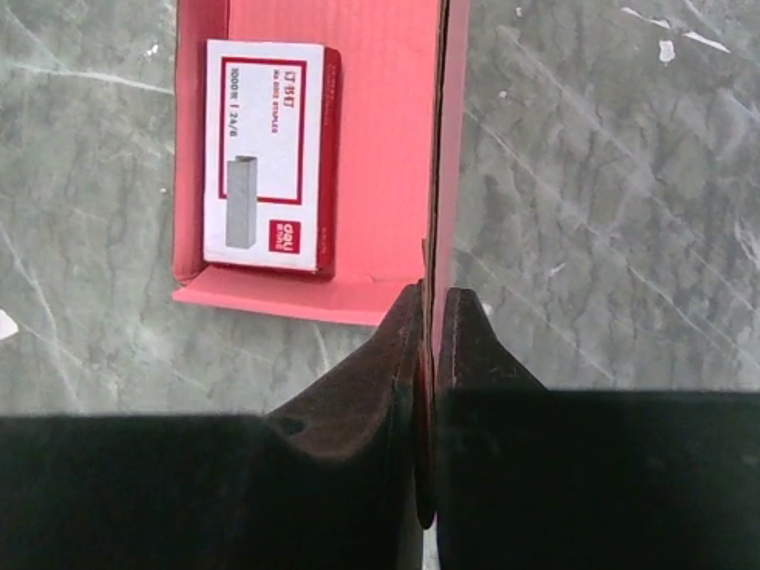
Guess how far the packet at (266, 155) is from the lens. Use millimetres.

Approx. 202 mm

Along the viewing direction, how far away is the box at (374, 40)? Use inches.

Approx. 8.3 in

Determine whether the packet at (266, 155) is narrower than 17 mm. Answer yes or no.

No

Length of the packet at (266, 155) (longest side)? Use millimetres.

Approx. 67 mm

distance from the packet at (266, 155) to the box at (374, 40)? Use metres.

Approx. 0.049 m

